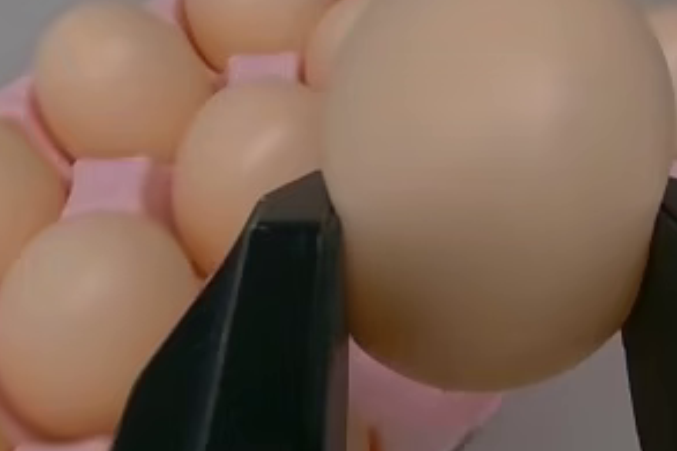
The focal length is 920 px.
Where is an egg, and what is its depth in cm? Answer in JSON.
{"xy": [497, 163], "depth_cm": 8.3}
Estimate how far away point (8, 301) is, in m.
0.165
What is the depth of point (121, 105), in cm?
20.3
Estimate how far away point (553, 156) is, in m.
0.083
